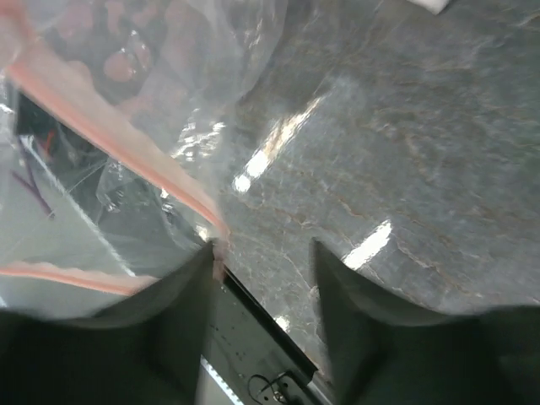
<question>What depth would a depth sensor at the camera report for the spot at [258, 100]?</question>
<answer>About 358 millimetres</answer>
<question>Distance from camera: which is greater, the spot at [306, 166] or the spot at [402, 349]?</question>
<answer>The spot at [306, 166]</answer>
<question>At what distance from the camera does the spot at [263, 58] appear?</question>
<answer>About 346 millimetres</answer>
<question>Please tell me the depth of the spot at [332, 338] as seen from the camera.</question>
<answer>About 105 millimetres</answer>
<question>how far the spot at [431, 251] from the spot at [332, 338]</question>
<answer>About 250 millimetres</answer>
